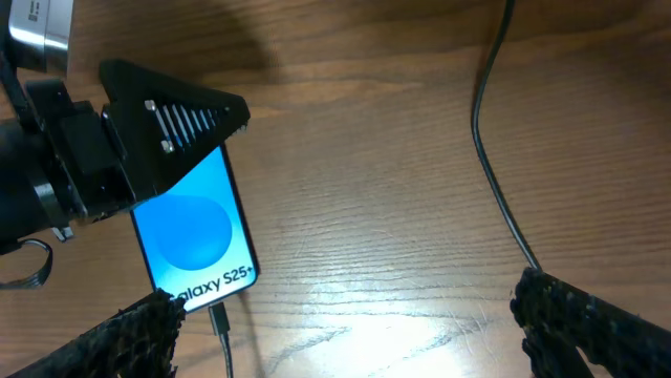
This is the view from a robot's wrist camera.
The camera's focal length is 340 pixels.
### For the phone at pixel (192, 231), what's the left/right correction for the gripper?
Something like 11.7cm left.

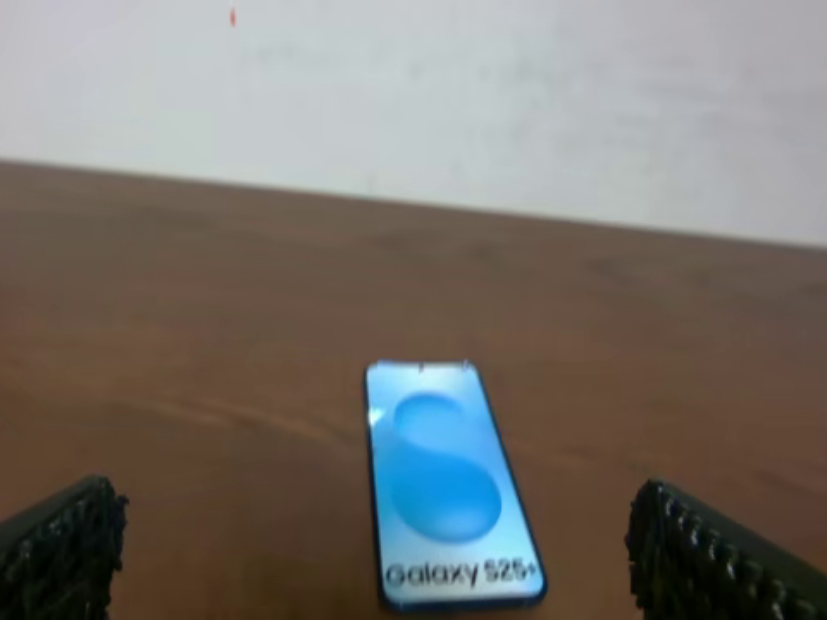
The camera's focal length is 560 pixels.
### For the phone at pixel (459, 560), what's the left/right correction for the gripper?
Something like 3.6cm right.

